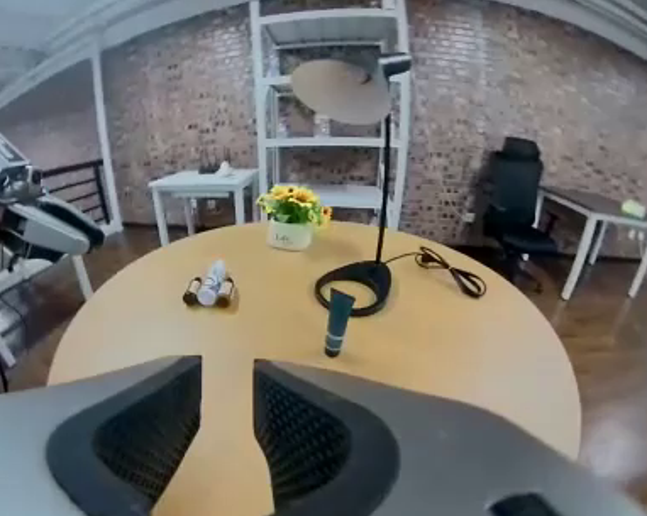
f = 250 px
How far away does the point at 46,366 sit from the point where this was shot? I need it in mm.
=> Maybe 830 millimeters.
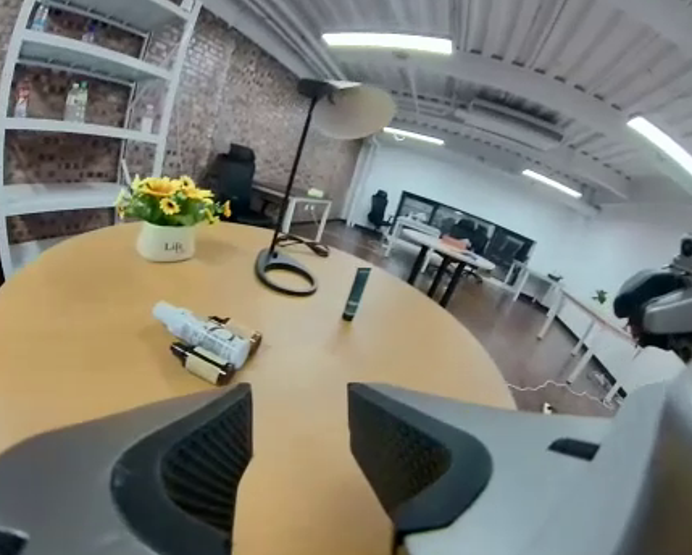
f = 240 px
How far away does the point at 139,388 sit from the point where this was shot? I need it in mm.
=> Maybe 190 millimeters.
